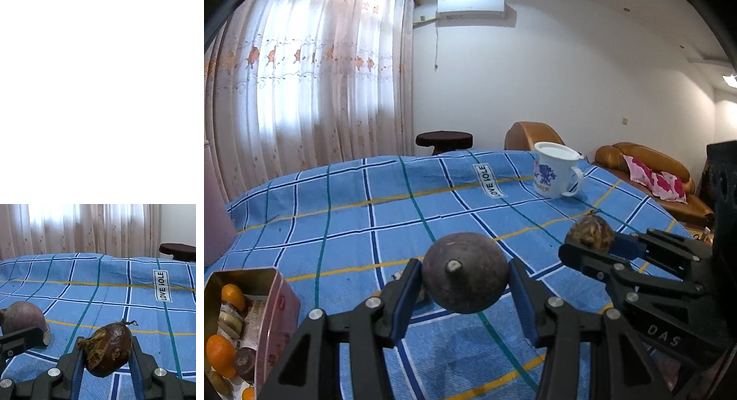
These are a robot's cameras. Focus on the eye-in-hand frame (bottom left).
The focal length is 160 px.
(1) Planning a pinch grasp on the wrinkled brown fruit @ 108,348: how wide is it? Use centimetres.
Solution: 3.3 cm.
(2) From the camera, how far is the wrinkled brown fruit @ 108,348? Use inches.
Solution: 3.6 in.
